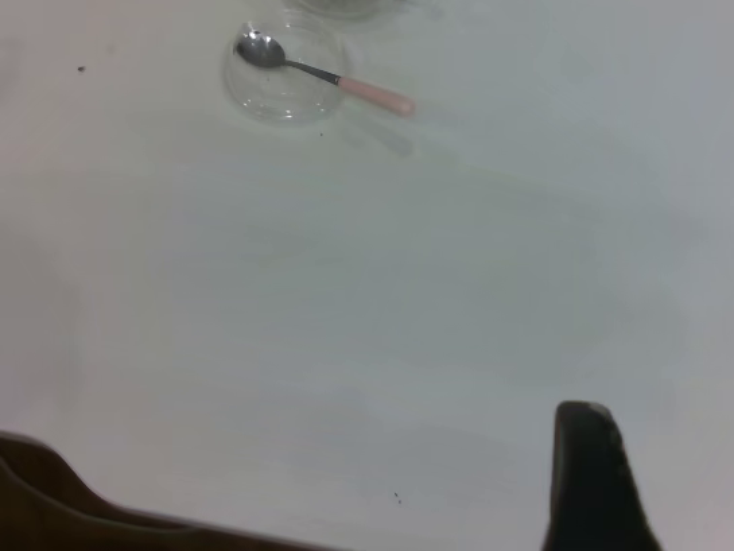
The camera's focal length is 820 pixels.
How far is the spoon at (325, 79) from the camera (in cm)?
57.2
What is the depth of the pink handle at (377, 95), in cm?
58.1
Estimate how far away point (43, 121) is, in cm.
53.3
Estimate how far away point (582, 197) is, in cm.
54.5
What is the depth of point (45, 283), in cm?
48.2
